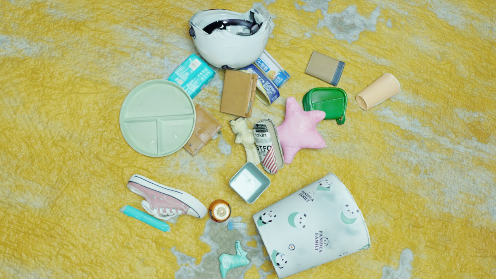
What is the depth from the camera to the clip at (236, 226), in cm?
104.7
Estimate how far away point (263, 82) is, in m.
1.075
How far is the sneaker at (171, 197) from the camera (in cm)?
99.2
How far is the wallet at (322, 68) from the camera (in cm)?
115.6
